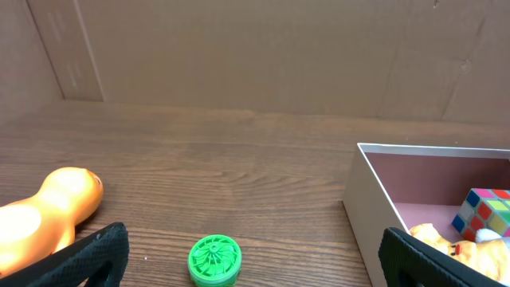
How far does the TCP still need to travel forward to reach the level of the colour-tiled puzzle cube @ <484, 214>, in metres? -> 0.147 m
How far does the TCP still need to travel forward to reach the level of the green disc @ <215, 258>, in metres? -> 0.100 m
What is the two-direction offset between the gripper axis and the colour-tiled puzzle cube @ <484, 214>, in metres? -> Right by 0.248 m and down by 0.119 m
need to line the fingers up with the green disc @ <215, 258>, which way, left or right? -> Left
